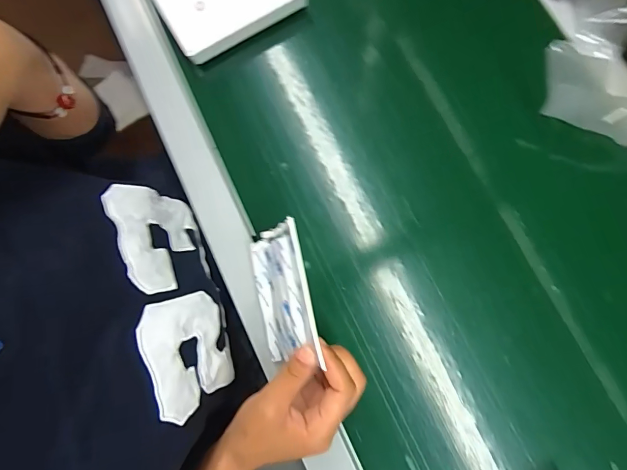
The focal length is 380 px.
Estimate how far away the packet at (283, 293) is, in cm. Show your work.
Opposite edges: (290, 216), (323, 371)
Real size ≈ 13.2 cm
Size in pixels = √((323 - 290)² + (371 - 216)²) = 158 px
Depth = focal length × real size / size in pixels = 380 × 13.2 / 158 = 31.7 cm
